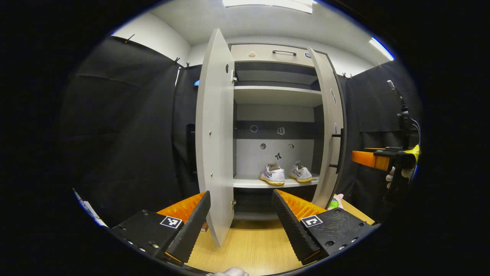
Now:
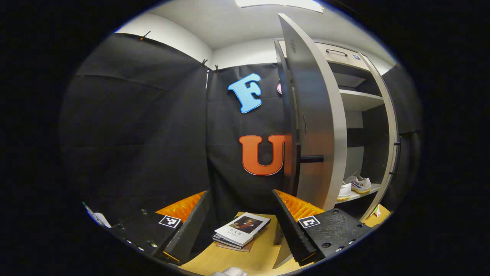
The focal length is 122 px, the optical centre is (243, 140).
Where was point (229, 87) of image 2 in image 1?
[196, 83]
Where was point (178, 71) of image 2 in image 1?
[152, 69]
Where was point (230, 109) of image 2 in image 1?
[194, 102]
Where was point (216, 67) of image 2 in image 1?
[187, 64]
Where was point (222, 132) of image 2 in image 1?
[185, 123]
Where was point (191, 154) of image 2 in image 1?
[159, 142]
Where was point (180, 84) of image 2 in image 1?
[152, 81]
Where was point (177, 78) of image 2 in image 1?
[151, 76]
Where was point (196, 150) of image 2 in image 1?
[163, 138]
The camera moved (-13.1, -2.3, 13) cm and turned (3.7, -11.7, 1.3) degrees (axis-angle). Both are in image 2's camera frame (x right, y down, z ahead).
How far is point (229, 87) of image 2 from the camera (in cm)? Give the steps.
Match in image 1: (196, 83)
Lens distortion: too large to triangulate
Depth by eye ~ 92.2 cm
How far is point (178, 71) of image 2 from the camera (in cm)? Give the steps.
Match in image 1: (152, 69)
Lens distortion: too large to triangulate
Depth by eye ~ 64.5 cm
